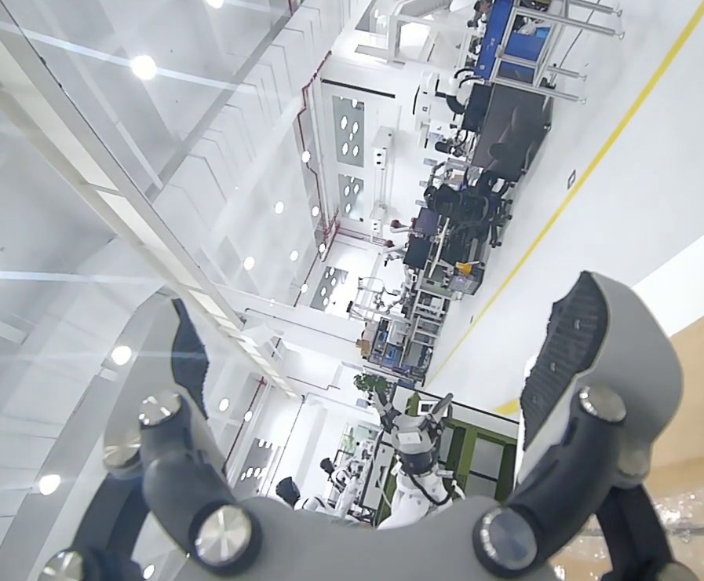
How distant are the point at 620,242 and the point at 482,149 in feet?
8.309

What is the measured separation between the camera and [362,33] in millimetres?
5648

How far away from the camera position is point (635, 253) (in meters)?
1.601

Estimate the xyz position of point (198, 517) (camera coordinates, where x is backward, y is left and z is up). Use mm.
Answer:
(-65, 26, -38)

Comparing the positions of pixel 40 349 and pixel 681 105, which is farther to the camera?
pixel 40 349

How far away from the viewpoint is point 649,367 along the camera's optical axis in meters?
0.073

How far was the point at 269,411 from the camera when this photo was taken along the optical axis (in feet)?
22.233

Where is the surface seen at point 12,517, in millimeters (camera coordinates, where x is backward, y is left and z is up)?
(-3719, 3380, -2260)

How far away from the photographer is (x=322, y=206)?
6.297 meters

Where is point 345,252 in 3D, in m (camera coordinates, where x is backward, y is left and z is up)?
(-6.076, 0.161, 0.619)

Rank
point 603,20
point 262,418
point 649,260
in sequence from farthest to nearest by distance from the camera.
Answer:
point 262,418 > point 603,20 > point 649,260

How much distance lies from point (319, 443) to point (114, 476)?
22.028 ft

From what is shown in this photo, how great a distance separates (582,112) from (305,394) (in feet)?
19.077

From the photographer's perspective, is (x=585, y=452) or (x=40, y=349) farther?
(x=40, y=349)

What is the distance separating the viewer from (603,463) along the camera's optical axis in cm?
6.3

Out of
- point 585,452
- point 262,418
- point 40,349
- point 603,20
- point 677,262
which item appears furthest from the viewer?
point 262,418

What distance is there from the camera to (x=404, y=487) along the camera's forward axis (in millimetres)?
605

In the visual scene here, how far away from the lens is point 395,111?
5.403 m

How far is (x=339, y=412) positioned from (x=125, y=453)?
667.2 centimetres

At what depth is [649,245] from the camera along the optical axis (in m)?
1.508

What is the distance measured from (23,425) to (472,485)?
406.8 centimetres

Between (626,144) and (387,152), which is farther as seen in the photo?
(387,152)

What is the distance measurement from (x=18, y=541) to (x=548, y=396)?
5.461m
